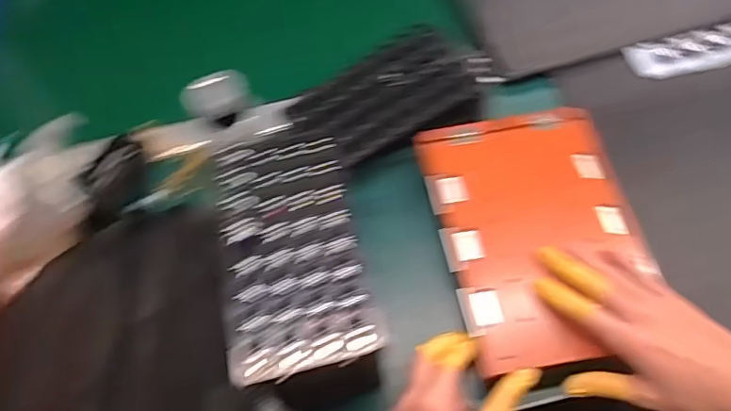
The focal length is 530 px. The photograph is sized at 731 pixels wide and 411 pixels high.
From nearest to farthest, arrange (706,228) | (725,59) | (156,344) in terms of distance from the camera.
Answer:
1. (156,344)
2. (706,228)
3. (725,59)

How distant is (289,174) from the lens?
0.44 metres

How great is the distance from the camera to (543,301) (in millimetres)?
453

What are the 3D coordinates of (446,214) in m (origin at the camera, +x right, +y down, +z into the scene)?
(0.079, 0.009, 0.510)

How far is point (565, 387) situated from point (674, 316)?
0.331 ft

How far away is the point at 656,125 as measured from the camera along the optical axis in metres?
0.57

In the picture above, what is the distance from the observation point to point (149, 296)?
18.86 inches

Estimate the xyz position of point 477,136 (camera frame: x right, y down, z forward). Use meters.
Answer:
(0.115, -0.071, 0.544)

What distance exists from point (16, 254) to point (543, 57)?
0.65 m

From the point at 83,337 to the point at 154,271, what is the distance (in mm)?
79

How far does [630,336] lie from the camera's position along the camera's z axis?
412 millimetres

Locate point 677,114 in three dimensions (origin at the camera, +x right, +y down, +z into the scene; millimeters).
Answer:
(328, -96, 555)

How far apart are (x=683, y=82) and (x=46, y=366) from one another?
665mm

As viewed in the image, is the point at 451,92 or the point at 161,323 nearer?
the point at 161,323

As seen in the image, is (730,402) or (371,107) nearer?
(730,402)

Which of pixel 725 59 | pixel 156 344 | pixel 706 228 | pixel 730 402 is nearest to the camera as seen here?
pixel 730 402

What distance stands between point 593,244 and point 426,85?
0.23 meters

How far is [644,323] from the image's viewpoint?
0.41 metres

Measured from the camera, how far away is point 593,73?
2.001ft

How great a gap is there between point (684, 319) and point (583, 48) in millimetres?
388

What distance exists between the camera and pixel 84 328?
0.46m

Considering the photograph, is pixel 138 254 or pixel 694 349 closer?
pixel 694 349

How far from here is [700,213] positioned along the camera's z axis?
54.0cm
